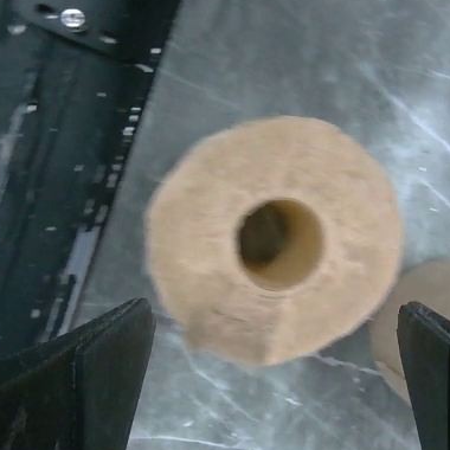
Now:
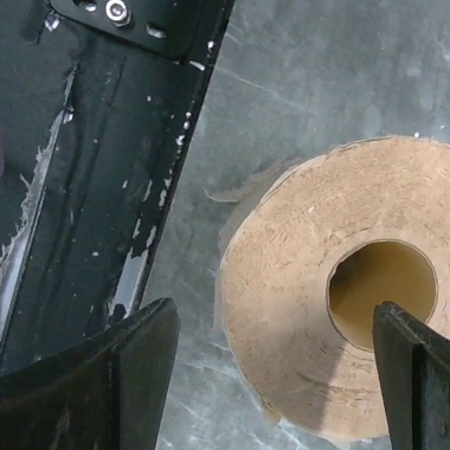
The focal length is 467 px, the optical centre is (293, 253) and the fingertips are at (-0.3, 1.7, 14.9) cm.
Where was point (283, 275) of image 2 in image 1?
[199, 224]
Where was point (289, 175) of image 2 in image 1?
[203, 145]
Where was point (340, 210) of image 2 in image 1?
[244, 173]
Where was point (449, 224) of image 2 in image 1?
[333, 187]
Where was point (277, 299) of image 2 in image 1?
[194, 244]
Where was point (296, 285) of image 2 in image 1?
[209, 233]
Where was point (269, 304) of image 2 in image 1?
[187, 248]
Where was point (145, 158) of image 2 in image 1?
[97, 145]
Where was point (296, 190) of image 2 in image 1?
[209, 156]
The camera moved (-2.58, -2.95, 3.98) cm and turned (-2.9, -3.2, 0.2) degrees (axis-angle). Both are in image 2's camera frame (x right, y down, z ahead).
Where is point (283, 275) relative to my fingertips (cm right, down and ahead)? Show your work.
Same point in image 1: (199, 224)
Lens distortion: small
With the camera's turn undone = (199, 224) rotated by (2.9, 3.2, -0.2) degrees = (225, 201)
Shift in y = 201 - 275 = -74 px
Pixels from centre = 201 - 253 = -52 px
Depth = (focal length × move down - pixels from centre × move ahead) / shift = (467 × (-2.95) - (-52) × 3.98) / (-74) = (-1377.65 - (-206.96)) / (-74) = -1170.69 / (-74) = 15.8 cm
Right of the camera = (x - centre x) × depth / focal length = (283 - 293) × 15.8 / 467 = -0.3 cm
Down from the camera = (y - centre y) × depth / focal length = (275 - 253) × 15.8 / 467 = 0.7 cm
Offset = (right, down, depth) - fingertips = (-0.3, 0.7, 15.8) - (-0.3, 1.7, 14.9) = (0.0, -1.0, 0.9) cm
Would closing now pinch that exact spot? maybe
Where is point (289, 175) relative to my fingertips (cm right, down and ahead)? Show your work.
Same point in image 1: (203, 145)
Lens distortion: small
With the camera's turn undone = (203, 145) rotated by (2.9, 3.2, -0.2) degrees = (228, 121)
Shift in x = 228 - 289 = -61 px
Pixels from centre = 228 - 293 = -65 px
Depth = (focal length × move right - pixels from centre × move ahead) / shift = (467 × (-2.58) - (-65) × 3.98) / (-61) = (-1204.86 - (-258.7)) / (-61) = -946.16 / (-61) = 15.5 cm
Right of the camera = (x - centre x) × depth / focal length = (289 - 293) × 15.5 / 467 = -0.1 cm
Down from the camera = (y - centre y) × depth / focal length = (175 - 253) × 15.5 / 467 = -2.6 cm
Offset = (right, down, depth) - fingertips = (-0.1, -2.6, 15.5) - (-0.3, 1.7, 14.9) = (0.2, -4.3, 0.6) cm
Would closing now pinch that exact spot? no
